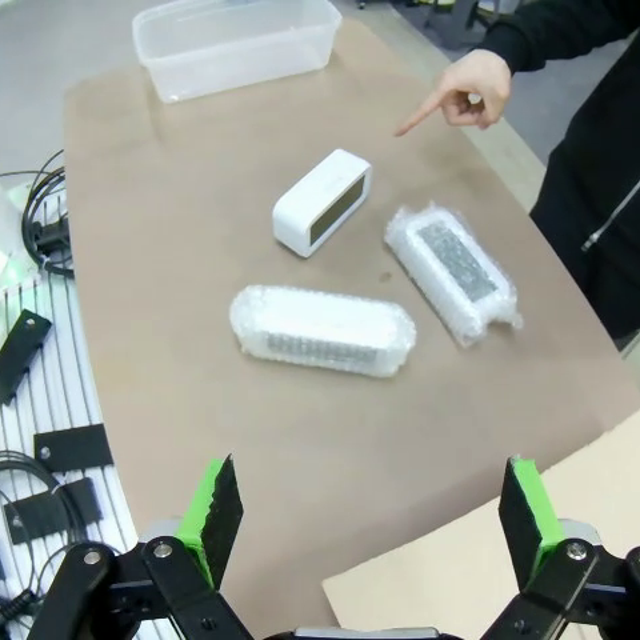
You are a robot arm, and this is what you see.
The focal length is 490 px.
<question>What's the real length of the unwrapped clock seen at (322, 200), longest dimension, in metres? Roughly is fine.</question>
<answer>roughly 0.14 m</answer>
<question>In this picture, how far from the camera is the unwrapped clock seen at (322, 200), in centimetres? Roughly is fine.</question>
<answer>roughly 53 cm</answer>
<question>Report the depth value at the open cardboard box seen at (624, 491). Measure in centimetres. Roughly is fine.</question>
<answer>roughly 36 cm</answer>
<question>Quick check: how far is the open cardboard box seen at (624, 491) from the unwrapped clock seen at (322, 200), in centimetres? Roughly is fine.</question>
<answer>roughly 43 cm</answer>
